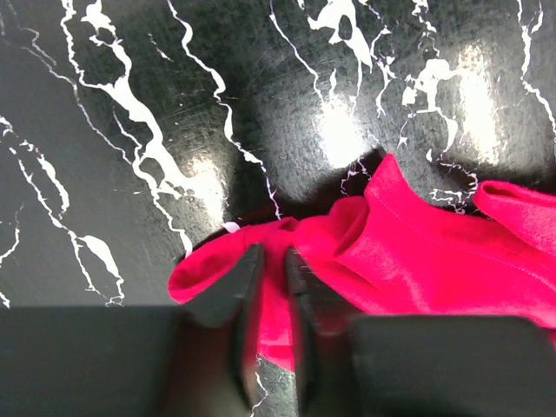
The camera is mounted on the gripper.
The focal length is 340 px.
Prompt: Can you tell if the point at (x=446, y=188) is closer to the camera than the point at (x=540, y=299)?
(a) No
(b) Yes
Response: (a) No

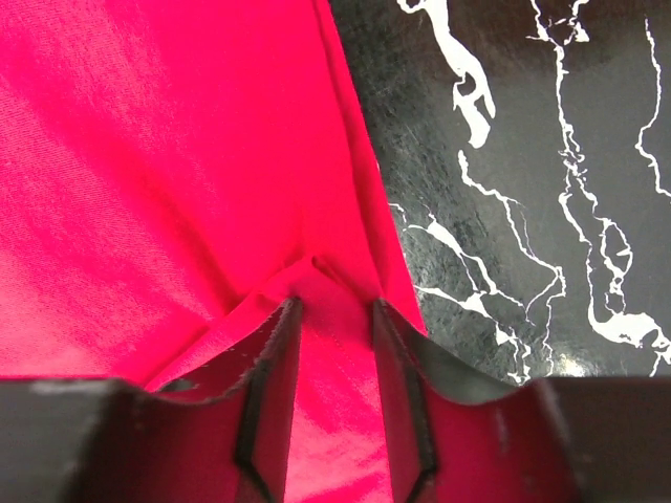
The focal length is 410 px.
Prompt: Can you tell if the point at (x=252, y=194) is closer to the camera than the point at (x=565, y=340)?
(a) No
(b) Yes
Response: (b) Yes

